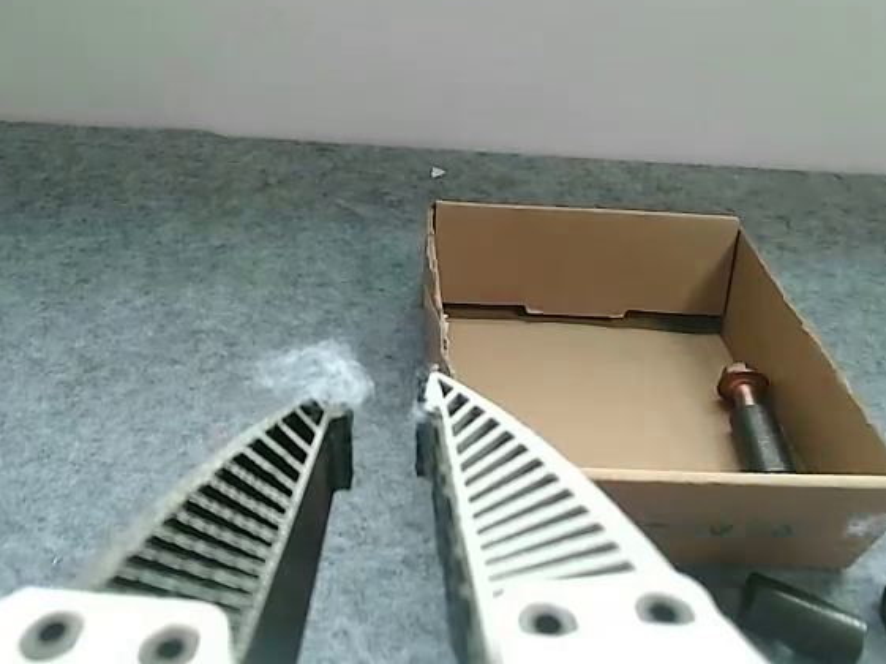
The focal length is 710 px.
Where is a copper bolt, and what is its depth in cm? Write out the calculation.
Location: (741, 386)
Endpoints: (732, 402), (752, 368)
Span in the image = sqrt((752 - 732)^2 + (402 - 368)^2) = 39 px
Physical span: about 1.8 cm
Depth = focal length * physical span / span in the image = 710 * 1.8 / 39 = 32.8 cm
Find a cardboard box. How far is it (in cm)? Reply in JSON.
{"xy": [597, 323], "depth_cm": 35.8}
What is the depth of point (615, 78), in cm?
46.3
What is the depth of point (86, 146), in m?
0.452
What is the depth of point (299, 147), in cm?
47.2
